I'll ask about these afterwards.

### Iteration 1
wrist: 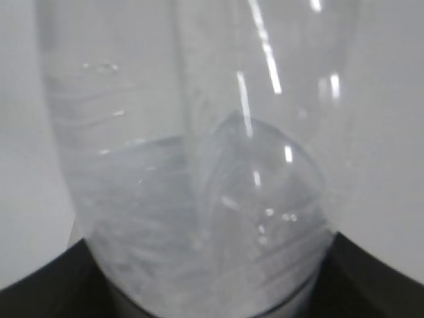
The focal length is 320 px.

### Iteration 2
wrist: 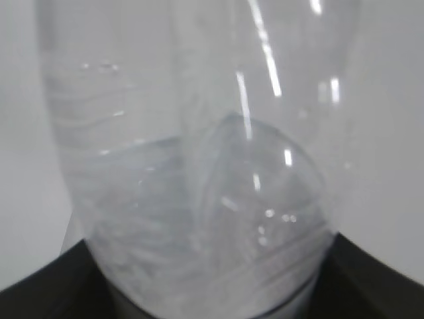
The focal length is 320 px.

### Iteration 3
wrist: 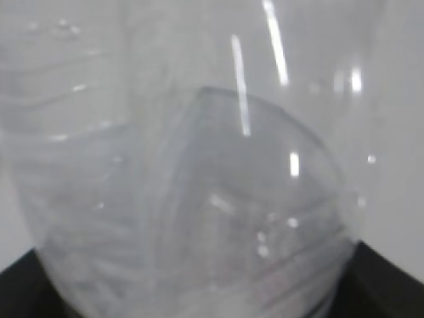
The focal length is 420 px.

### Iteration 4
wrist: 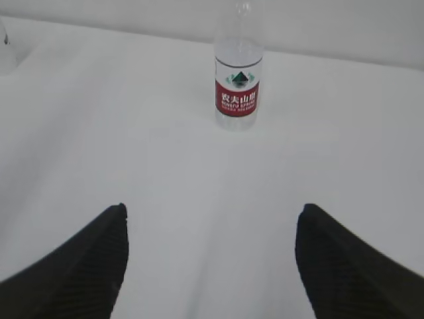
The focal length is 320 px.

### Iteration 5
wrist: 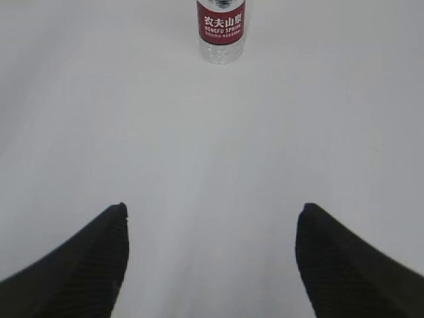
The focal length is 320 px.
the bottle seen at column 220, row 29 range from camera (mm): 416
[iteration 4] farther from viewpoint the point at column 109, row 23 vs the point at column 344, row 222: point at column 109, row 23
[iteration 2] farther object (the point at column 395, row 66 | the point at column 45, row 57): point at column 45, row 57
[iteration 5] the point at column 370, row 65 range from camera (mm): 457
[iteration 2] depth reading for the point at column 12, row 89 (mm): 385
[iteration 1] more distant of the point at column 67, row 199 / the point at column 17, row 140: point at column 67, row 199
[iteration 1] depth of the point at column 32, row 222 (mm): 407
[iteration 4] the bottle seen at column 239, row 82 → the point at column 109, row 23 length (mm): 427
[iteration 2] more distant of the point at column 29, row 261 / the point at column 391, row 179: point at column 29, row 261
